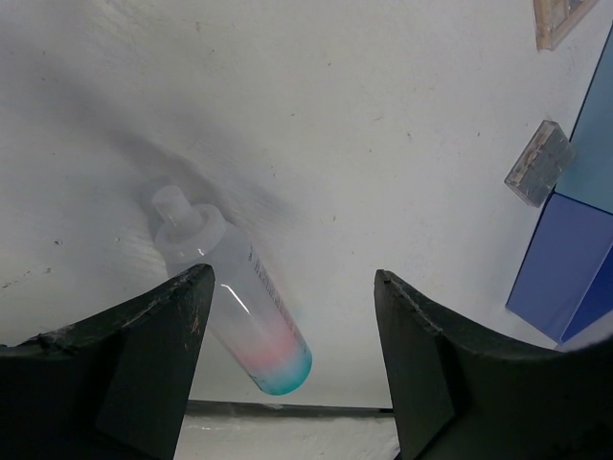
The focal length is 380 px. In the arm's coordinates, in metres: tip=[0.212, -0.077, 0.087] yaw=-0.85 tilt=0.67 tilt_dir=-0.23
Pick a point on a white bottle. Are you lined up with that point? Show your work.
White bottle: at (250, 320)
Going straight down, the gripper lands at: (219, 204)
Offset right in the image ≈ -0.005 m (measured parallel to the ground, though from here the point appears right of the landing spot)
Offset up in the image ≈ -0.050 m
Image right, in the arm's axes = (cos(yaw), sin(yaw)) = (cos(-0.85), sin(-0.85)) = (0.660, -0.751)
Image up, in the arm's axes = (-sin(yaw), cos(yaw)) = (0.751, 0.660)
Move = offset right × image right + offset up × image up = -0.005 × (0.660, -0.751) + (-0.050) × (0.751, 0.660) = (-0.041, -0.029) m
Goal = tip + move = (0.212, -0.077) + (-0.041, -0.029) = (0.171, -0.106) m
Length of the move = √((-0.041)² + (-0.029)²) = 0.050 m
Lined up (within 0.02 m)? 0.050 ≥ 0.02, so no
